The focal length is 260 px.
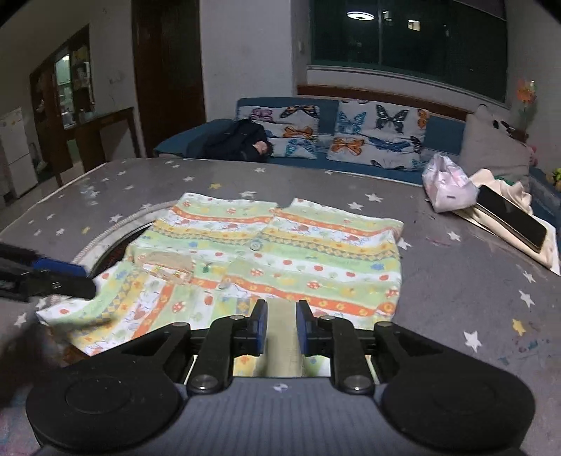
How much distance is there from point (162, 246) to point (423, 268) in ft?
1.047

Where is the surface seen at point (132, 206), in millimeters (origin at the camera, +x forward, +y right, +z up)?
(414, -265, 66)

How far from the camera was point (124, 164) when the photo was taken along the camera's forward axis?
2.108 ft

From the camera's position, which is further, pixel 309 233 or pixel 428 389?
pixel 309 233

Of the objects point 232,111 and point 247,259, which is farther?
point 232,111

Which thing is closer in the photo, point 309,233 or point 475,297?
point 475,297

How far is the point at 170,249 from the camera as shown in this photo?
0.305 meters

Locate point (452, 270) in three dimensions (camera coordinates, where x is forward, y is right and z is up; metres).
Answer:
(0.261, 0.206, -0.033)

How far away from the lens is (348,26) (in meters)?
1.774

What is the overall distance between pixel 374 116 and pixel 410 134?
0.836ft

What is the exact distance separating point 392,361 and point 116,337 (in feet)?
0.689

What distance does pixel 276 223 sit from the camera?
0.341m

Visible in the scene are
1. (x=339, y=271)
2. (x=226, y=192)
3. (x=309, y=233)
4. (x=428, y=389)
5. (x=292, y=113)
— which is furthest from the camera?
(x=292, y=113)

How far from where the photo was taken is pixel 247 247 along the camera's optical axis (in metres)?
0.307

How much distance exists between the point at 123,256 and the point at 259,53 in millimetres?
1964

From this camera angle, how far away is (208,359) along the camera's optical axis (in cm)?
7.0

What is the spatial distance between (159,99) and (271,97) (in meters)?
1.354

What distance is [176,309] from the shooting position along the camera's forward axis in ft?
0.693

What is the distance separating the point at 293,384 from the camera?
0.055 m

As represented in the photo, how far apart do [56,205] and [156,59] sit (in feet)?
8.195

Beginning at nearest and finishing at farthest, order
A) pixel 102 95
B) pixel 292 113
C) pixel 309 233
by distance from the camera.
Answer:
pixel 309 233 → pixel 292 113 → pixel 102 95

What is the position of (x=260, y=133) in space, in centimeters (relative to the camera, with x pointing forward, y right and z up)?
(144.3, -11.5, 64.2)

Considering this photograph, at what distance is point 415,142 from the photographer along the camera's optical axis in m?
1.425
